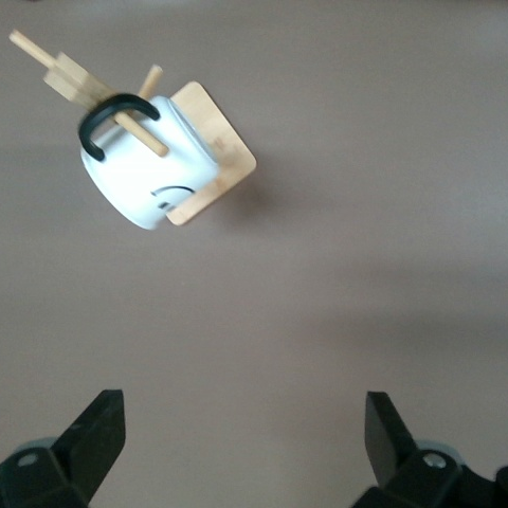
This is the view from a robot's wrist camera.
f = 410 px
[request] Sorting the image centre and the cup by x descending, which comes first, the object or the centre?
[reply] The centre
[request] To group a napkin with the black handle, which side of the photo, left or right, should it be placed on?
[reply] Left
